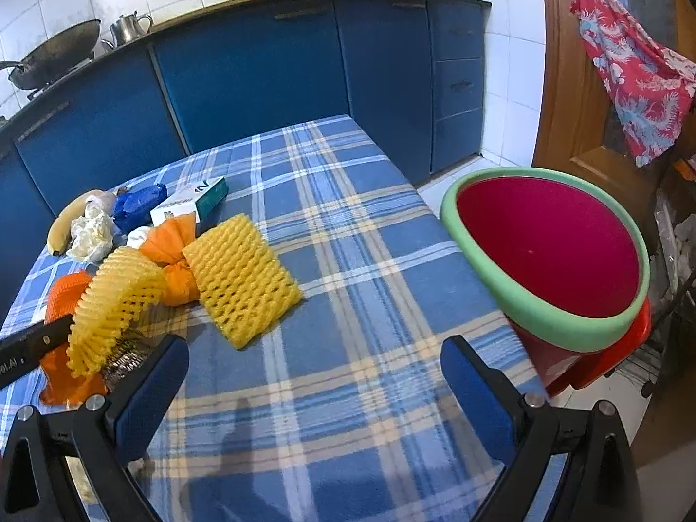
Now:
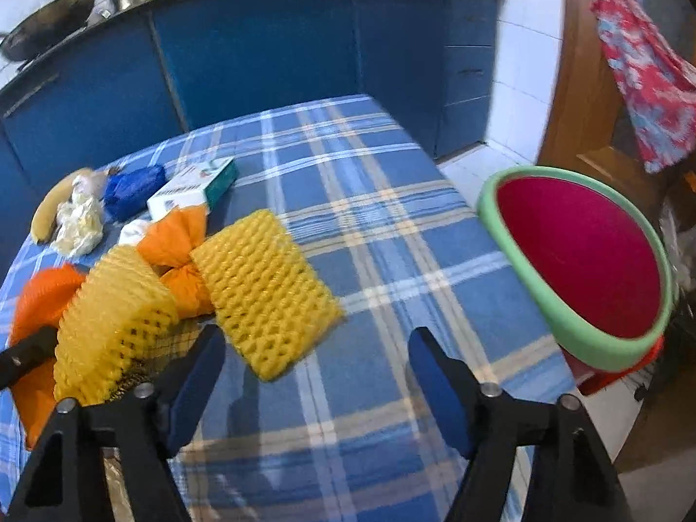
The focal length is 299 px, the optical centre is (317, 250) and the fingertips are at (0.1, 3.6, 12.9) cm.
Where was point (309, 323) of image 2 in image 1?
[273, 301]
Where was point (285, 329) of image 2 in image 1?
[253, 306]
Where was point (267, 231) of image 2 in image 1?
[242, 230]
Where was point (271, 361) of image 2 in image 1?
[241, 330]
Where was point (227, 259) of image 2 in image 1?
[209, 252]
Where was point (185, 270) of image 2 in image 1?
[178, 265]
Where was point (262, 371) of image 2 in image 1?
[233, 338]
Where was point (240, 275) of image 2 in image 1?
[219, 264]
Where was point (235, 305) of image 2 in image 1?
[214, 288]
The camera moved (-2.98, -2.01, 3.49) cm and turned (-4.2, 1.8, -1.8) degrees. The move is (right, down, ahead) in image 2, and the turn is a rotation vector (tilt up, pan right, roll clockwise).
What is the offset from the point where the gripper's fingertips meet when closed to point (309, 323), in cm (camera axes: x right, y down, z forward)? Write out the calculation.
Match in image 1: (273, 301)
Lens distortion: small
Corrected for the turn = (273, 301) rotated by (4.2, -1.8, 1.8) degrees = (263, 277)
Disparity in x = 263 − 309 = -46 px
Pixels from centre = 263 − 317 = -54 px
Depth = (focal length × move right − pixels from centre × move ahead) ÷ disparity = (299 × (-2.98) − (-54) × 3.49) ÷ (-46) = (-891.02 − (-188.46)) ÷ (-46) = -702.56 ÷ (-46) = 15.3 cm
Right of the camera = (x − centre x) × depth ÷ focal length = (309 − 317) × 15.3 ÷ 299 = -0.4 cm
Down from the camera = (y − centre y) × depth ÷ focal length = (323 − 250) × 15.3 ÷ 299 = 3.7 cm
From the fingertips = (right, down, depth) − fingertips = (-0.4, 3.7, 15.3) − (0.1, 3.6, 12.9) = (-0.5, 0.1, 2.4) cm
Between the fingers? no
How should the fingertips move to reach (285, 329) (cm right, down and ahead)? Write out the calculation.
Match in image 1: (253, 306)
Lens distortion: small
Corrected for the turn = (253, 306) rotated by (4.2, -1.8, 1.8) degrees = (242, 282)
Disparity in y = 282 − 329 = -47 px
Pixels from centre = 282 − 250 = 32 px
Depth = (focal length × move down − pixels from centre × move ahead) ÷ disparity = (299 × (-2.01) − 32 × 3.49) ÷ (-47) = (-600.99 − 111.68) ÷ (-47) = -712.67 ÷ (-47) = 15.2 cm
Right of the camera = (x − centre x) × depth ÷ focal length = (285 − 317) × 15.2 ÷ 299 = -1.6 cm
Down from the camera = (y − centre y) × depth ÷ focal length = (329 − 250) × 15.2 ÷ 299 = 4.0 cm
From the fingertips = (right, down, depth) − fingertips = (-1.6, 4.0, 15.2) − (0.1, 3.6, 12.9) = (-1.7, 0.4, 2.3) cm
Between the fingers? no
